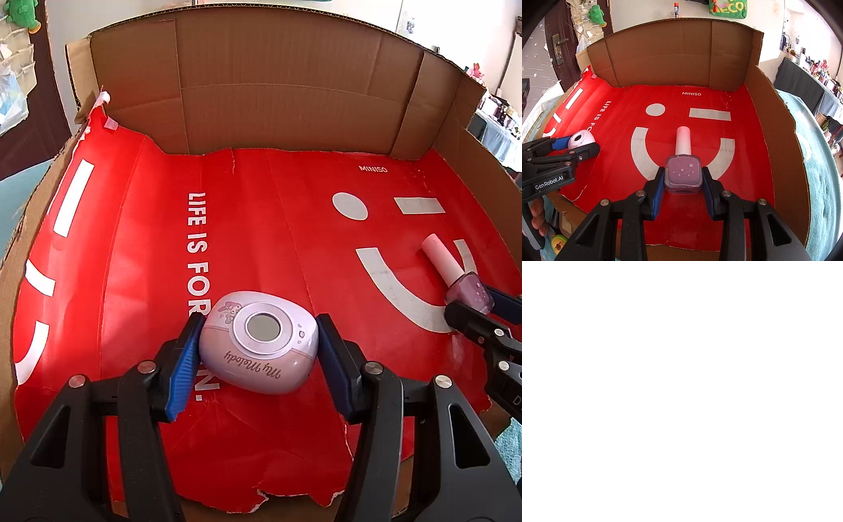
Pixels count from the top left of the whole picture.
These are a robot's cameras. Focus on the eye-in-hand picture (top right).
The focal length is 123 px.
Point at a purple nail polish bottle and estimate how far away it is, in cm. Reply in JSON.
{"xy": [682, 174], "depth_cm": 10.7}
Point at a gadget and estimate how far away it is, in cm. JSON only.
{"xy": [581, 138], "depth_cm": 13.2}
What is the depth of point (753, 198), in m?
0.10
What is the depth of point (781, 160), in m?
0.08
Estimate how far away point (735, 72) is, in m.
0.18
